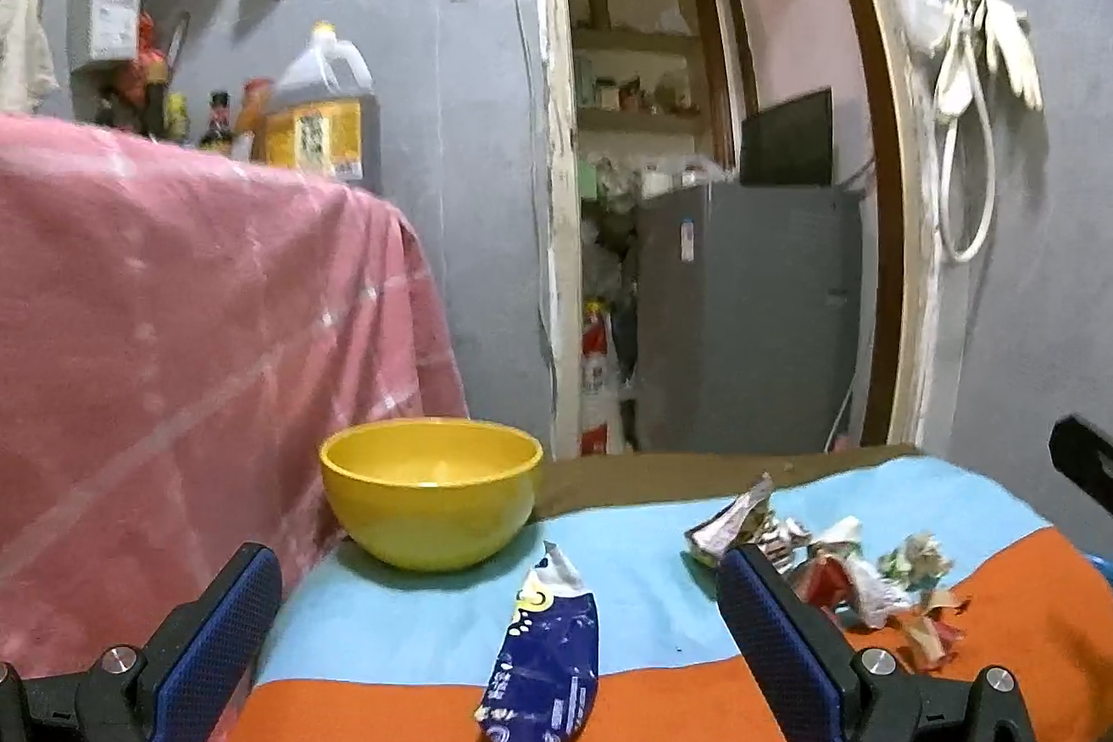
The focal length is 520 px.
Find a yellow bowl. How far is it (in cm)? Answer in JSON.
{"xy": [422, 491], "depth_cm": 25.7}
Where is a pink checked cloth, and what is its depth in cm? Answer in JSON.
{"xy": [88, 353], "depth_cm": 13.1}
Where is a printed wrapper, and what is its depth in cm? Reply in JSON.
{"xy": [544, 678], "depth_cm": 18.1}
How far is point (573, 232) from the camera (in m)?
0.746
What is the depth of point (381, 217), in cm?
49.9
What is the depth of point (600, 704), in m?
0.184
